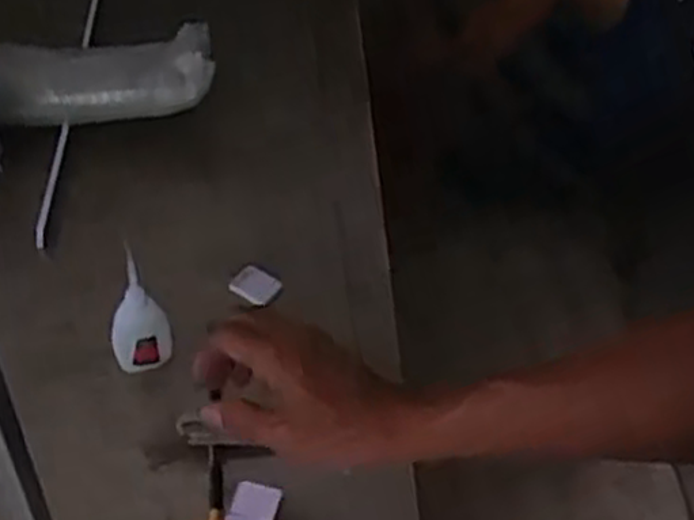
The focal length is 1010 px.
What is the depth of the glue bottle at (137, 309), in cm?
75.3
